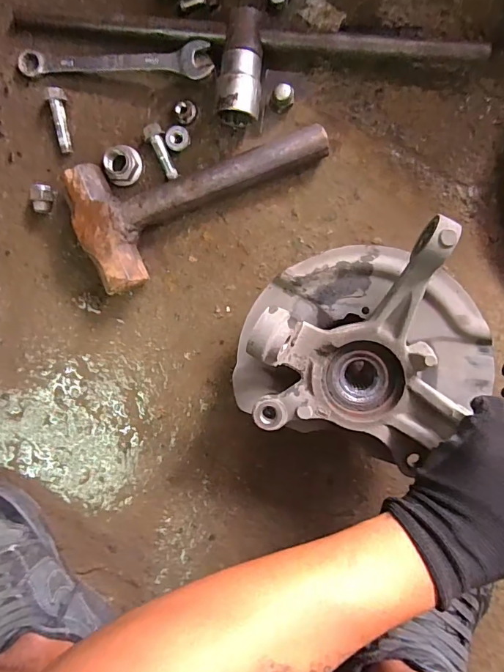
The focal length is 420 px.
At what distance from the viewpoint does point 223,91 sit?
37.7 cm

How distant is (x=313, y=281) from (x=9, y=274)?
340 millimetres

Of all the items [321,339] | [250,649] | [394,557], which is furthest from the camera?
[321,339]

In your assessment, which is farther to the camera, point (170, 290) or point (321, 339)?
point (170, 290)

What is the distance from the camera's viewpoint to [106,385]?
0.481m

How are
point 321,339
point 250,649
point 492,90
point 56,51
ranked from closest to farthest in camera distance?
point 250,649 < point 321,339 < point 492,90 < point 56,51

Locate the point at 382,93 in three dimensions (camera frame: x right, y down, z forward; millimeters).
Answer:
(129, -241, 395)

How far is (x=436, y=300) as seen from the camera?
0.346m

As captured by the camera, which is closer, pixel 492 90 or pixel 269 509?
pixel 492 90

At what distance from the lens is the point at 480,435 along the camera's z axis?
253 mm

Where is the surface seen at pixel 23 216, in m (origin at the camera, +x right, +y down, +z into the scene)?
(-0.250, -0.131, 0.459)

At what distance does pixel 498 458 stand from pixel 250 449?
27.8 cm

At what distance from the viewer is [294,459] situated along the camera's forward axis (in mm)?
468

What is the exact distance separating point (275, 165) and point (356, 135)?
0.093 meters

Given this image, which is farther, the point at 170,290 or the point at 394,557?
the point at 170,290

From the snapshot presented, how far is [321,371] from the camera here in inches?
13.66

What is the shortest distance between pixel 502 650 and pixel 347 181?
54.3 centimetres

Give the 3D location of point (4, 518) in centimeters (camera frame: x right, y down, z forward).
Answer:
(-27.6, 20.2, 48.7)

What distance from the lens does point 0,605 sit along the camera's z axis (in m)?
0.450

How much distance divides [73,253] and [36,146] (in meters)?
0.119

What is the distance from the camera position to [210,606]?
22.9 cm

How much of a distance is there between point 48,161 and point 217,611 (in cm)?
44.7

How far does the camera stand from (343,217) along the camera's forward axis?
1.391 feet
